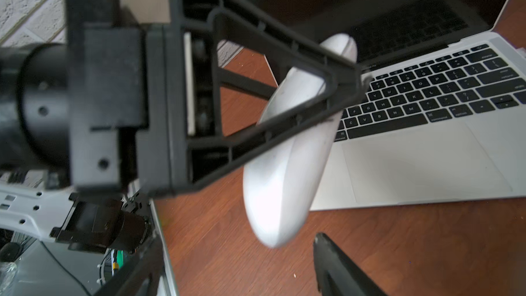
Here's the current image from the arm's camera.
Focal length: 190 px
| measured fingertip distance to the white oval mouse | 4 cm |
| measured fingertip distance to the trackpad | 27 cm |
| measured fingertip distance to the laptop | 29 cm |
